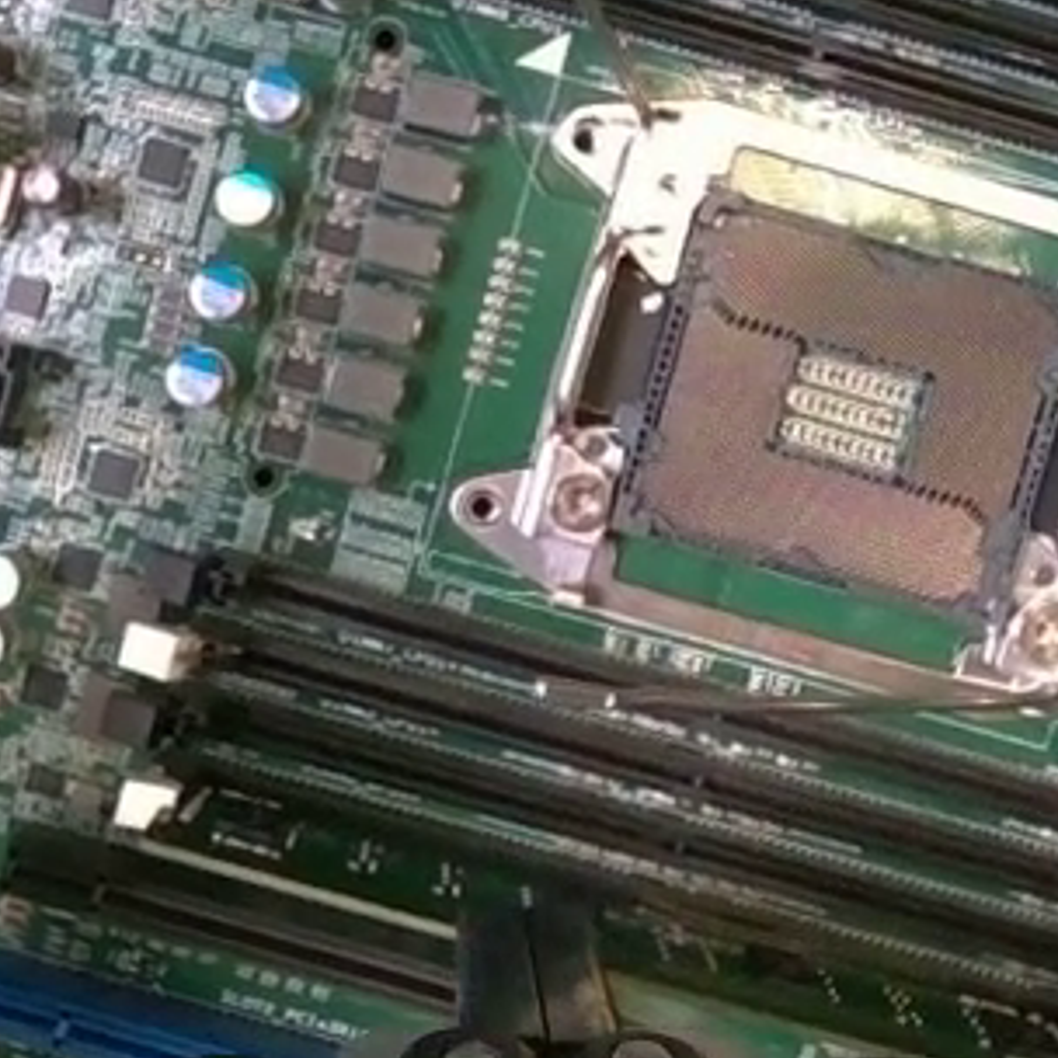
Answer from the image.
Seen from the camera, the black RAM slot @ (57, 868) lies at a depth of 7.7 inches.
